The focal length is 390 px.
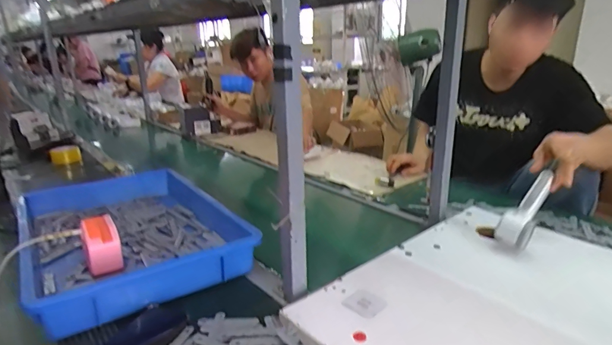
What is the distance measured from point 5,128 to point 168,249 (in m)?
1.432

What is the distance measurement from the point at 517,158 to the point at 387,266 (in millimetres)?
777

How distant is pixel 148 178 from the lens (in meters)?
1.131

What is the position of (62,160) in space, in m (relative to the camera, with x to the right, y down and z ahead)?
(-0.982, -0.049, 1.569)

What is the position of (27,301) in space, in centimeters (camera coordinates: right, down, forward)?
(-39.1, 18.1, 54.6)

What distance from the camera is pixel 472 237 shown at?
80.0 centimetres

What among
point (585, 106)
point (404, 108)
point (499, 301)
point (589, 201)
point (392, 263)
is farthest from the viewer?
point (404, 108)

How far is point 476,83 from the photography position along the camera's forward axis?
128.8 cm

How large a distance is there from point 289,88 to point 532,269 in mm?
522

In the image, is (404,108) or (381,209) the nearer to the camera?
(381,209)

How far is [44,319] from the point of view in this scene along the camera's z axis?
0.552 meters

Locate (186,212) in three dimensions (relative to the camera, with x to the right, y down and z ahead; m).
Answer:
(-0.307, 0.102, 1.004)

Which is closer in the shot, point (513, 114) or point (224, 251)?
point (224, 251)

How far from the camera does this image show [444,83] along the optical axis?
2.726ft

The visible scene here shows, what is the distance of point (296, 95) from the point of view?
577mm

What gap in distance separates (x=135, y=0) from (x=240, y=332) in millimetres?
946

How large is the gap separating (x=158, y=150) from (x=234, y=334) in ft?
7.365

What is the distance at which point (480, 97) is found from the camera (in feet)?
4.218

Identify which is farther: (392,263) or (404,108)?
(404,108)

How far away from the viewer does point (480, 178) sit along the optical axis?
132.8cm

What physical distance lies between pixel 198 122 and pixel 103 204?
1.135 m

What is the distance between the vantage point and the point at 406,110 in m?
2.641

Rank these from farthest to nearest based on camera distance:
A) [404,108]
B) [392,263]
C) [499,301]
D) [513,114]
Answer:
[404,108] → [513,114] → [392,263] → [499,301]
